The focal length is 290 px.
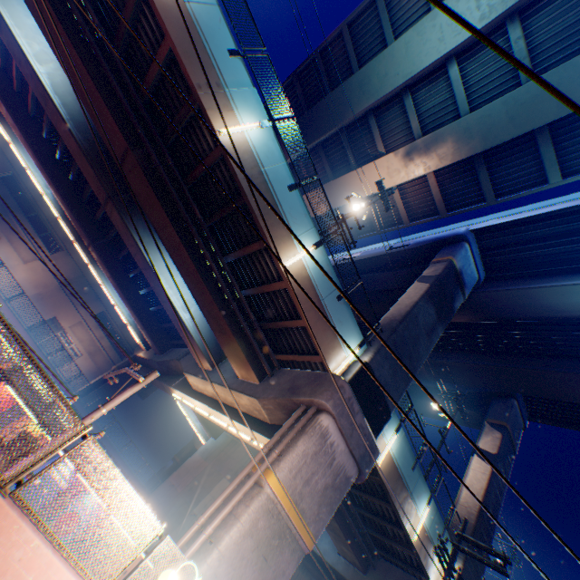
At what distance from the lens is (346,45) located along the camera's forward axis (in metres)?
19.5

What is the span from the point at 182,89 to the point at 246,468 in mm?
13144

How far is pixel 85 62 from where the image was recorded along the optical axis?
34.7 feet

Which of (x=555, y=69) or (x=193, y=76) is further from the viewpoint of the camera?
(x=555, y=69)

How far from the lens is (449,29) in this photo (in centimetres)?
1481

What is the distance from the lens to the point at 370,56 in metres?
19.0

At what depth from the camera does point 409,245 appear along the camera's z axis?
23.7 metres

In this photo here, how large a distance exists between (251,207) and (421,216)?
54.1 feet

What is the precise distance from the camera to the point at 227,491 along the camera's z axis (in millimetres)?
9047

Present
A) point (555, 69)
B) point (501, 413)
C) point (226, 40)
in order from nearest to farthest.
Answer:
point (226, 40)
point (555, 69)
point (501, 413)

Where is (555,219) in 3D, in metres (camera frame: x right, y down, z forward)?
(16.30, -4.32, 17.83)

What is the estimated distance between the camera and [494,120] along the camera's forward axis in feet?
50.2

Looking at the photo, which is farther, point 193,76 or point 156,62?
point 193,76

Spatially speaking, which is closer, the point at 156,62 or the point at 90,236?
the point at 156,62

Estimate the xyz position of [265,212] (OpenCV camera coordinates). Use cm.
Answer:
(-92, -286, 1069)

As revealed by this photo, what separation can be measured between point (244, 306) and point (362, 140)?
16707 mm

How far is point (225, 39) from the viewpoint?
10281 millimetres

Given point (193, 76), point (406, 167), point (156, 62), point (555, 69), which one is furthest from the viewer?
point (406, 167)

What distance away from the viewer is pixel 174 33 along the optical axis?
9.15 metres

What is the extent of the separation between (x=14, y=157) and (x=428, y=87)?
161 ft

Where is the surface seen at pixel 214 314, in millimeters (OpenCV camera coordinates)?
(-3549, 1169, 13602)

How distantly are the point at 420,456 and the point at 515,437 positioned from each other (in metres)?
13.6

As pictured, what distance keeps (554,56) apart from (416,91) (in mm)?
6556
